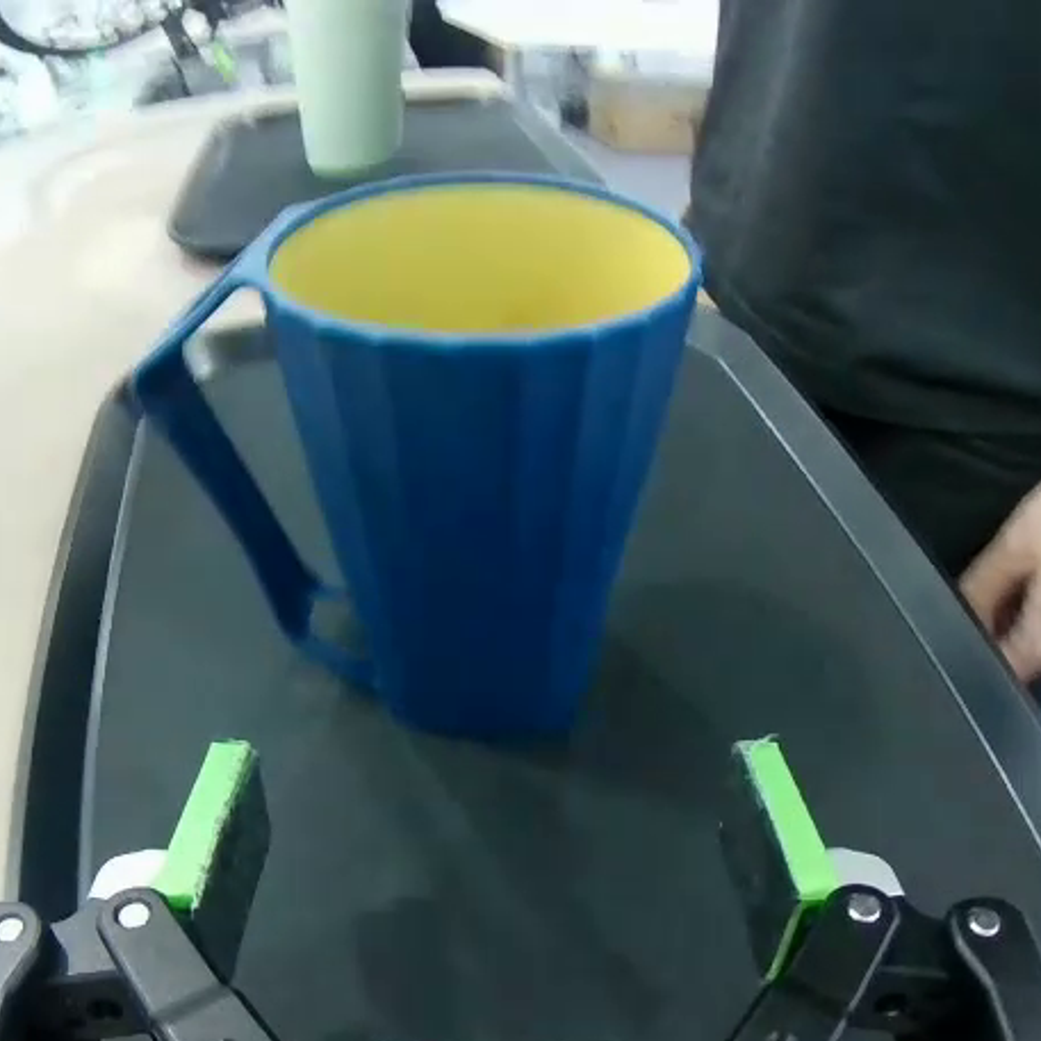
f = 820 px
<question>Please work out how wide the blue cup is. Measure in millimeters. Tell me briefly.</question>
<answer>Maybe 102mm.</answer>
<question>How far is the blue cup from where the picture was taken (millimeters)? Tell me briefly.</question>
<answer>Somewhere near 131mm.</answer>
